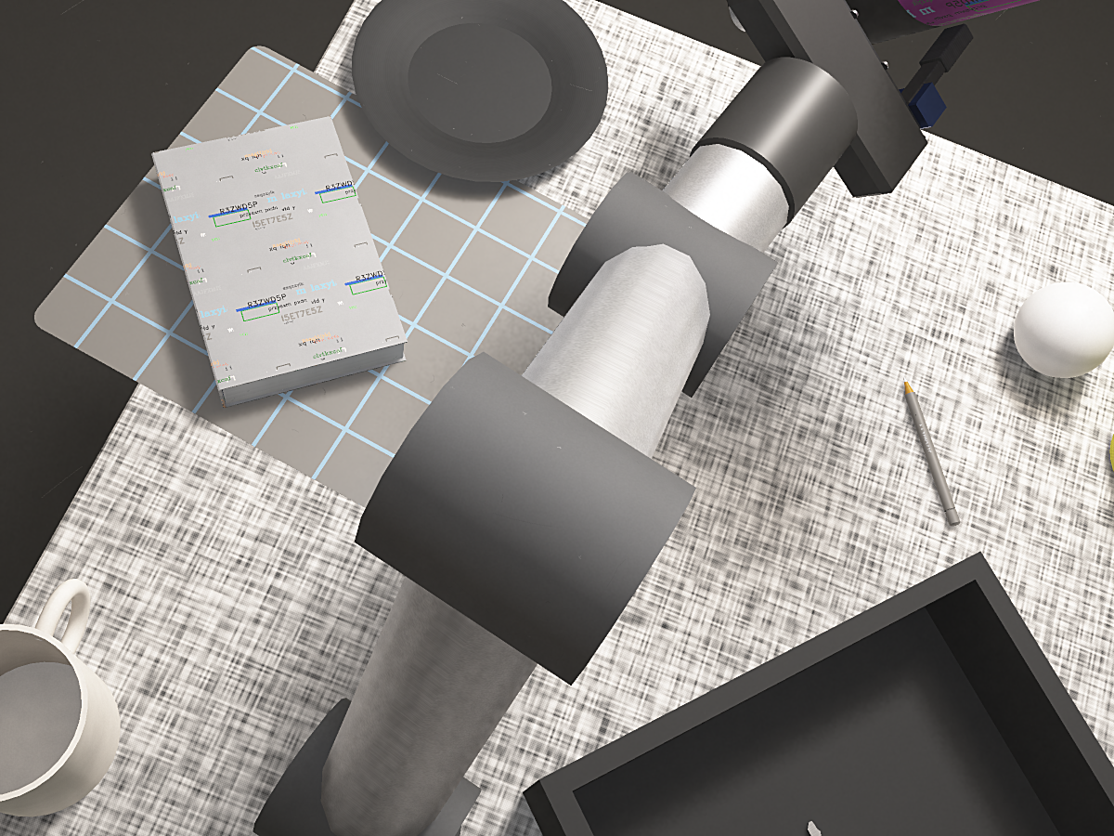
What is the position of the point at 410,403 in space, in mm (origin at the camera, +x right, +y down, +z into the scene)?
(-95, -9, 806)

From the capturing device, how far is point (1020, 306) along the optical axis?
904mm

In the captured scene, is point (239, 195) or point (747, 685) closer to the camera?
point (747, 685)

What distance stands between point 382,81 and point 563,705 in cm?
45.3

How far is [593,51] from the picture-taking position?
91.4 centimetres

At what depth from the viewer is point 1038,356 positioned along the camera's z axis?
2.780 ft

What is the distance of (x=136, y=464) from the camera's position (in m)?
0.77

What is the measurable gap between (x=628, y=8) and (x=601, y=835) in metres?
1.38

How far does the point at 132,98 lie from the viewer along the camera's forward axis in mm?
1637

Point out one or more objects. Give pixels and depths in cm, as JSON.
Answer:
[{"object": "book", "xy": [278, 260], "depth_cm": 79.7}, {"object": "plate", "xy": [481, 84], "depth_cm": 90.2}]

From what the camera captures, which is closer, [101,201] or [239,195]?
[239,195]

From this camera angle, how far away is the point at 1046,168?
181.7 cm

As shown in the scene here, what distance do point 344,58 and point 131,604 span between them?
0.42m

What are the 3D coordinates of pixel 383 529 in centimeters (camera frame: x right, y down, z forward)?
(-5.4, 3.5, 38.8)

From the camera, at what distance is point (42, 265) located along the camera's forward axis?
153.2cm

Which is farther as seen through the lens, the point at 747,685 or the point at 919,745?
the point at 919,745

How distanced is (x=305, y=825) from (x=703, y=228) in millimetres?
340

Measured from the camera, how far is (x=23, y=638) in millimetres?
650
